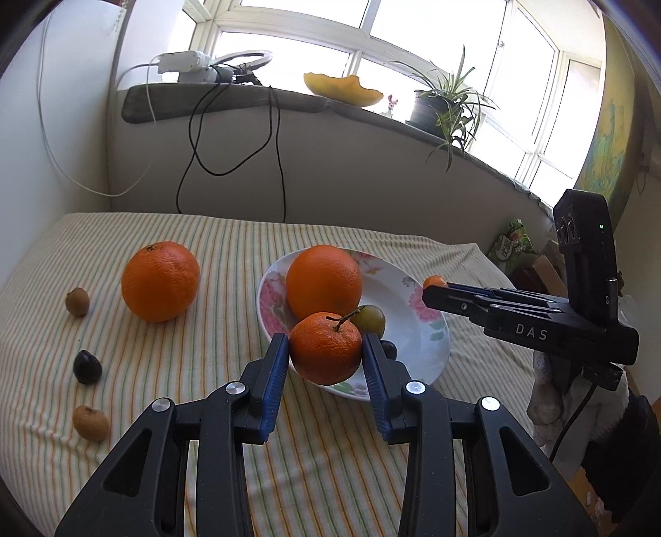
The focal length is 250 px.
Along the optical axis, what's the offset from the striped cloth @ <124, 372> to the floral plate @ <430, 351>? Something like 2.7 in.
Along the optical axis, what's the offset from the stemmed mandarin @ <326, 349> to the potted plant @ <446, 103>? Something like 12.4 in.
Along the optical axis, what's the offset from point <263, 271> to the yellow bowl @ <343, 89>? Something like 5.4 in.
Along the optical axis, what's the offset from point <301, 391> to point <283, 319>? Something like 1.1 in.
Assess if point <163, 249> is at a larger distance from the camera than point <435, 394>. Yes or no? yes
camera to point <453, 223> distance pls About 26.9 in.
